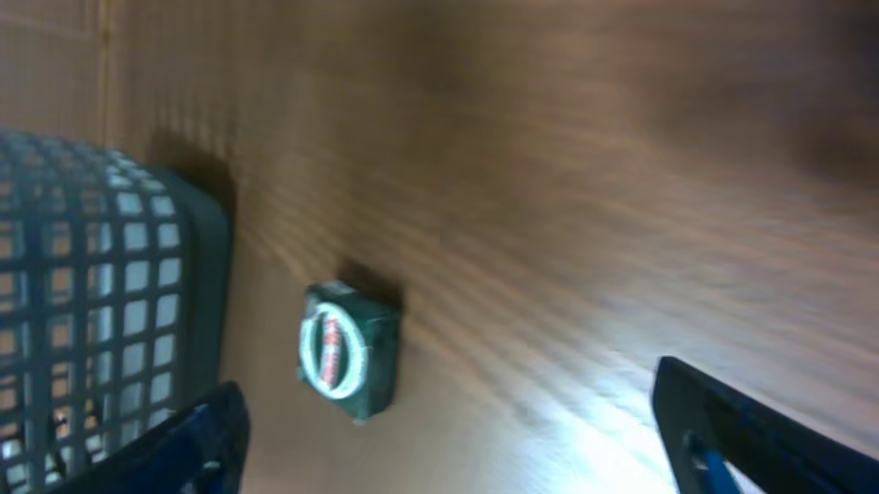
> Would the gripper's fingertips be short of the small green box near (349, 331) after a 9 inches push forward? (Y/N)
N
> Would you say the round white logo sits to the left of the gripper? (Y/N)
Y
> Name the horizontal side of the small green box near (349, 331), as seen in the picture, where the gripper is.
Right
